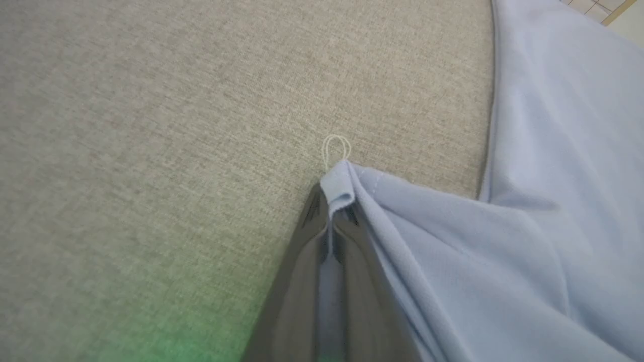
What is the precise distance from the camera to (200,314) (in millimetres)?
75

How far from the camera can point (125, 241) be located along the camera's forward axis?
0.260 feet

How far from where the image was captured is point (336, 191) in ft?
0.30

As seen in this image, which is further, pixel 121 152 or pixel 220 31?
pixel 220 31

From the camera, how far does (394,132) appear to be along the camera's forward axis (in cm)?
10.9

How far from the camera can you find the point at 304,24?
0.13m

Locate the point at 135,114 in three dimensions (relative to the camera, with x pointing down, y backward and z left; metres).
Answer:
(-0.022, -0.095, 0.071)

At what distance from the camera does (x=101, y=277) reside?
75 mm

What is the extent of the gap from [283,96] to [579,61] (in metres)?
0.20

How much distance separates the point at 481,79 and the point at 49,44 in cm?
20.9

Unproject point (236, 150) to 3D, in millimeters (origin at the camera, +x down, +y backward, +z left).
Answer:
(-8, -95, 32)

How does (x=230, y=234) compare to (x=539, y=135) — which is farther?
(x=539, y=135)

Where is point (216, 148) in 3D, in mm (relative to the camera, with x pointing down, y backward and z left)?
(-9, -94, 39)

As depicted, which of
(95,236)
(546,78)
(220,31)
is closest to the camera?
(95,236)

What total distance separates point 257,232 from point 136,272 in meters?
0.04

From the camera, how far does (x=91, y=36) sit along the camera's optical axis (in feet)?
0.35

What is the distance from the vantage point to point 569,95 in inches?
5.59

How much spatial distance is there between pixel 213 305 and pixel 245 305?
0.01 meters

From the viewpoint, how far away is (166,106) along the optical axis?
9.8 centimetres

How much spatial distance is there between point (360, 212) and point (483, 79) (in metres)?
0.11

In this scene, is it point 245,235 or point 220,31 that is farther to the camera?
point 220,31

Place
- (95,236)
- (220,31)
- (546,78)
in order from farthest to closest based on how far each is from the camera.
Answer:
(546,78), (220,31), (95,236)

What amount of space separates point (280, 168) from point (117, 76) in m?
0.08
